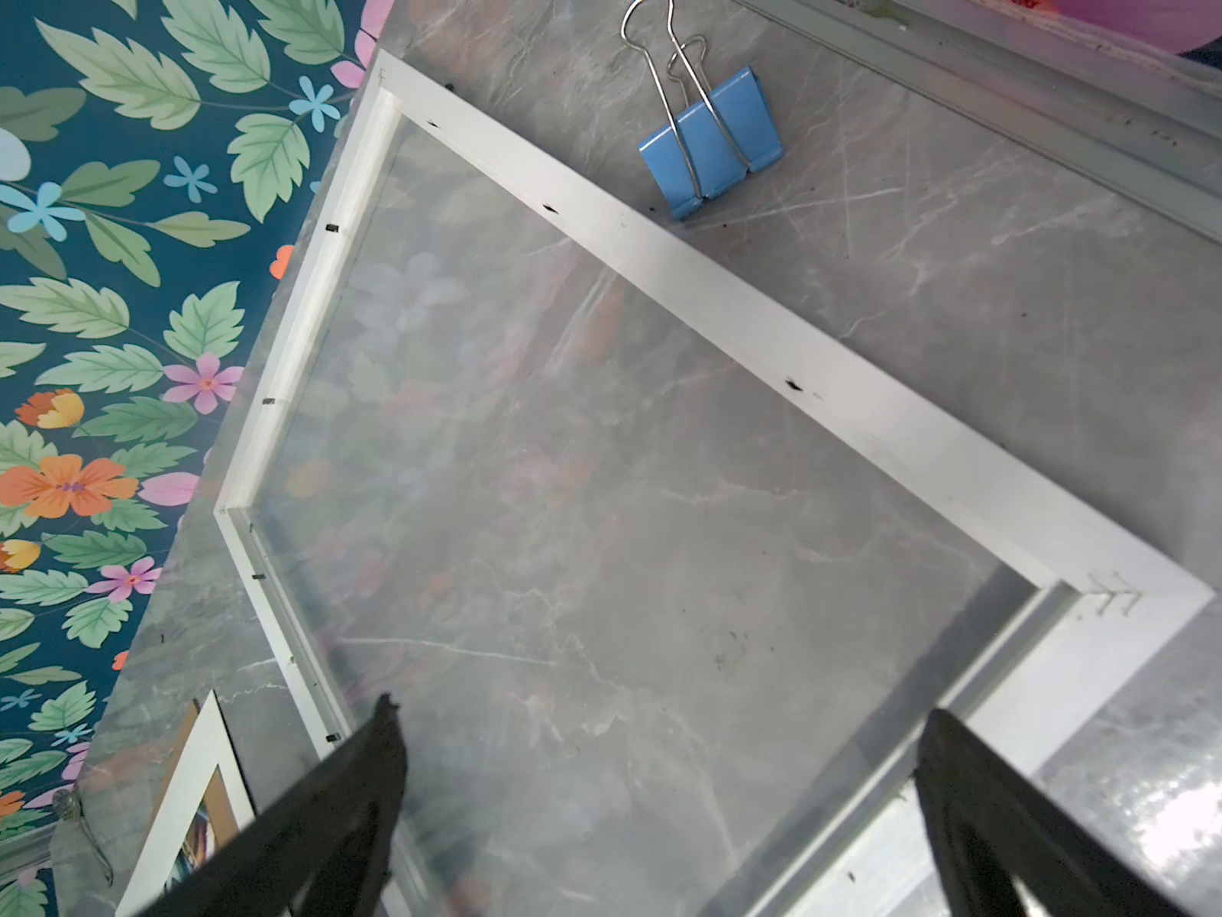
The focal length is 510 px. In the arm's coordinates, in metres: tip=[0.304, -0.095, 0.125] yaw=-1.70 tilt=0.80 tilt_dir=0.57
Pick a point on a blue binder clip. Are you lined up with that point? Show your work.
Blue binder clip: pixel (712, 144)
Spot straight below the gripper: (821, 622)
Error right in the picture ≈ -0.029 m
Error up in the picture ≈ 0.173 m
Picture right, in the arm's axes = (cos(yaw), sin(yaw)) = (cos(-1.70), sin(-1.70)) = (-0.129, -0.992)
Picture up, in the arm's axes = (-sin(yaw), cos(yaw)) = (0.992, -0.129)
Move = error right · picture right + error up · picture up = -0.029 · (-0.129, -0.992) + 0.173 · (0.992, -0.129) = (0.175, 0.006) m
New position = tip + move = (0.304, -0.095) + (0.175, 0.006) = (0.479, -0.089) m
Distance to move = √(0.175² + 0.006²) = 0.175 m
Lined up (within 0.02 m)? 0.175 ≥ 0.02, so no
